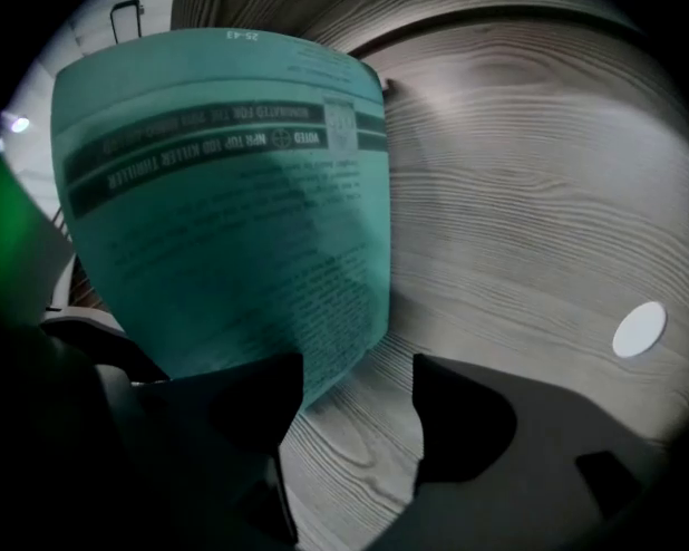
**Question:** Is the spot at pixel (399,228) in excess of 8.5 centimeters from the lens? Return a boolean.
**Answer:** True

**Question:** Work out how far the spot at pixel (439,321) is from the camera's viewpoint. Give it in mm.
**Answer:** 136

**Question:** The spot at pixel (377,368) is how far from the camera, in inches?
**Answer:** 6.3

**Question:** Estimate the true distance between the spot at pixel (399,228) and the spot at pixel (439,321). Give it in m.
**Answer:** 0.090

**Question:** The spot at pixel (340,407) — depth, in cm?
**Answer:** 13.1

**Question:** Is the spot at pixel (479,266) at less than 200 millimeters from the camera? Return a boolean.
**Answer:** True

